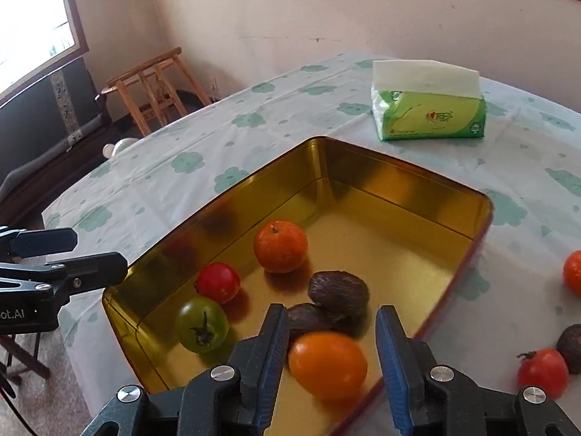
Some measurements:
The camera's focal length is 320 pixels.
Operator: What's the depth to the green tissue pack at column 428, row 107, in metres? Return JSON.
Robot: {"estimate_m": 0.330}
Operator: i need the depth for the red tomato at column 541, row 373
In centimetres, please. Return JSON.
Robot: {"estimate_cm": 13.4}
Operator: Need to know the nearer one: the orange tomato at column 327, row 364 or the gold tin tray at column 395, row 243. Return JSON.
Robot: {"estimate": "orange tomato"}
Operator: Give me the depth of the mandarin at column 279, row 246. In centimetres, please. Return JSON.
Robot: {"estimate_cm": 21.9}
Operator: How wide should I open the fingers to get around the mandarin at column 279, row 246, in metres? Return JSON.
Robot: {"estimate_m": 0.039}
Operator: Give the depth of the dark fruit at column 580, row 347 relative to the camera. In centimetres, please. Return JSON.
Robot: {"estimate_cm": 14.2}
